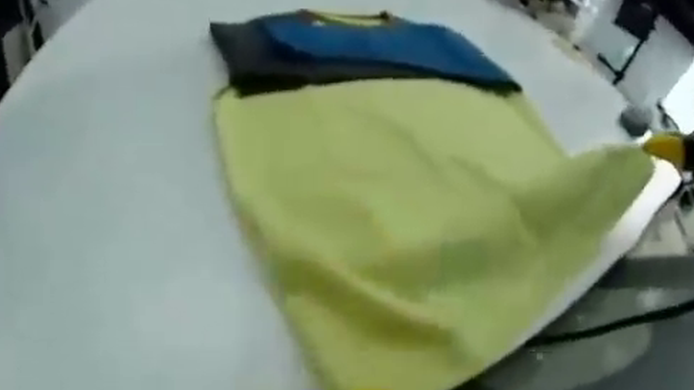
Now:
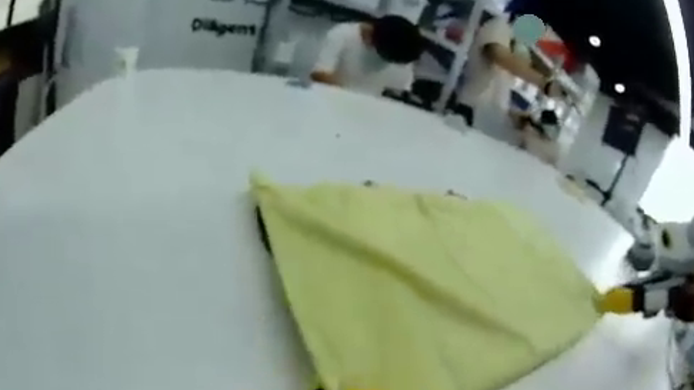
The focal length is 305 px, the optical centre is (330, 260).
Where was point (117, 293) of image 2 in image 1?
[122, 83]
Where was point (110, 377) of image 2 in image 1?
[115, 113]
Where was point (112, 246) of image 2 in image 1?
[118, 68]
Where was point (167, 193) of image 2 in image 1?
[153, 38]
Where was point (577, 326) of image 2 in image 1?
[492, 100]
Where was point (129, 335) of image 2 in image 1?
[127, 95]
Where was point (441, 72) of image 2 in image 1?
out of view
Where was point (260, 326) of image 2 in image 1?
[202, 75]
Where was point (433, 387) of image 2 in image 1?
[303, 89]
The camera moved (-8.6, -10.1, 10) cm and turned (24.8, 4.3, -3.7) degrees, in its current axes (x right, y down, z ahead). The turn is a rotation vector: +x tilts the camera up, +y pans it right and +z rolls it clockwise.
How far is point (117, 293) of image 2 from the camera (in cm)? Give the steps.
In image 1: (122, 83)
Lens distortion: too large to triangulate
Depth ~ 13.8 cm
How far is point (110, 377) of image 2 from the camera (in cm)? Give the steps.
In image 1: (115, 113)
Lens distortion: too large to triangulate
Depth ~ 10.4 cm
